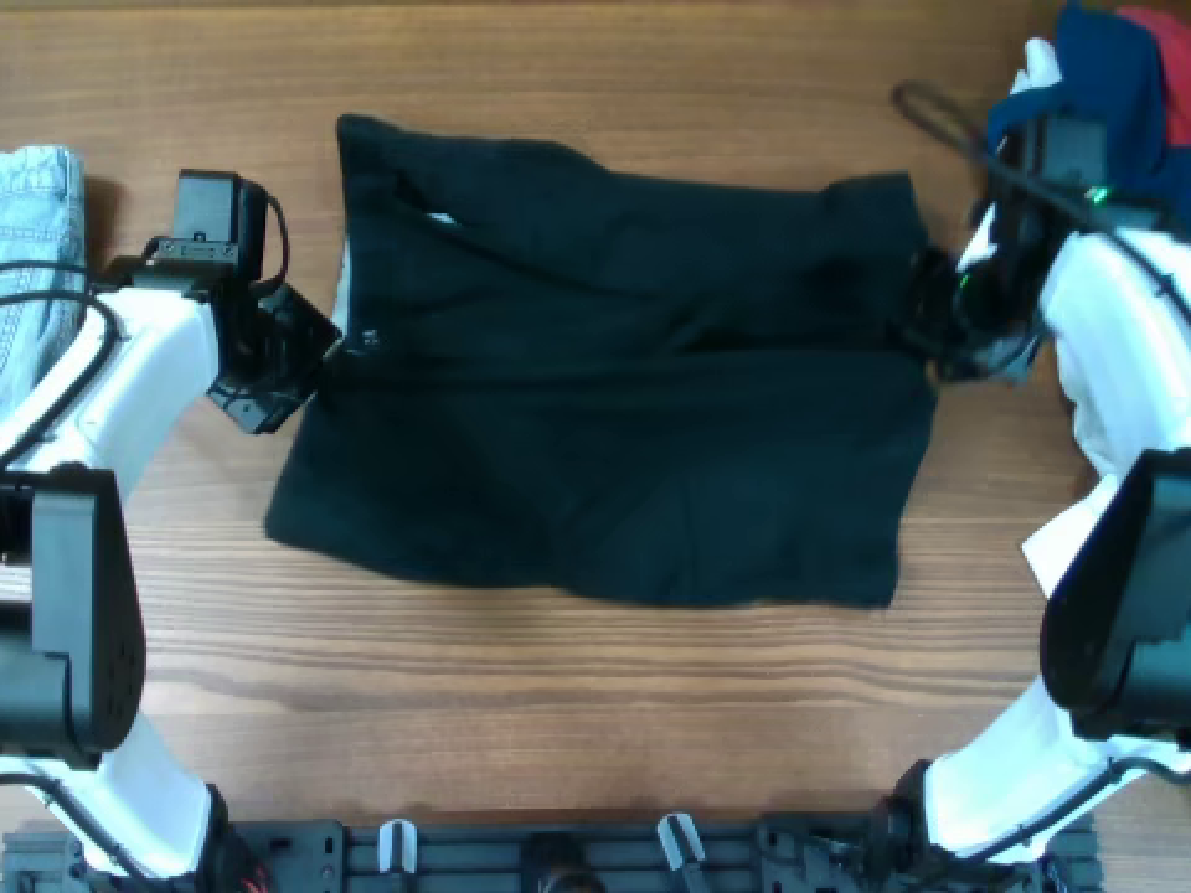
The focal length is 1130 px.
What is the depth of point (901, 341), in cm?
80.4
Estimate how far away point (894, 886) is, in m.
0.738
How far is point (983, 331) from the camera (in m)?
0.746
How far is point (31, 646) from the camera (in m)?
0.471
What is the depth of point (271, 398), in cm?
81.9
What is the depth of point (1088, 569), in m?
0.497
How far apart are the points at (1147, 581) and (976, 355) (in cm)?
34.8
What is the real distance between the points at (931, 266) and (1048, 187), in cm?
16.8
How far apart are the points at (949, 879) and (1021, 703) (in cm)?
16.9
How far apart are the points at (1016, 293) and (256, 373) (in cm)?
49.1
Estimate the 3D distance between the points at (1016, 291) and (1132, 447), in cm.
20.3
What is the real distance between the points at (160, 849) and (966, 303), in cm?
60.2
